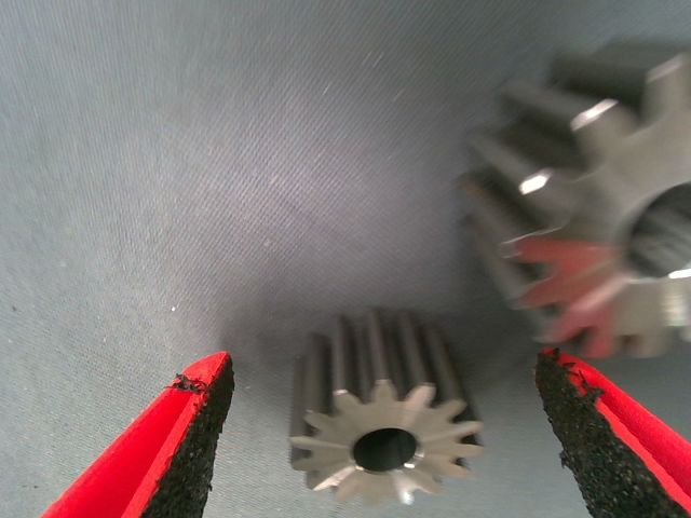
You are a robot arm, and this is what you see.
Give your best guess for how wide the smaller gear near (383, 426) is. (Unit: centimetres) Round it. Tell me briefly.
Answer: Edge to edge, the smaller gear near (383, 426) spans 4 cm.
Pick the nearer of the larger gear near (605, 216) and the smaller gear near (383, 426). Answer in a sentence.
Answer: Weighing the larger gear near (605, 216) against the smaller gear near (383, 426) for camera distance, the nearer is the larger gear.
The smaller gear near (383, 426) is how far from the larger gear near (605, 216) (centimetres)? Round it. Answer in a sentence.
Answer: The straight-line distance between the larger gear near (605, 216) and the smaller gear near (383, 426) is 6 cm.
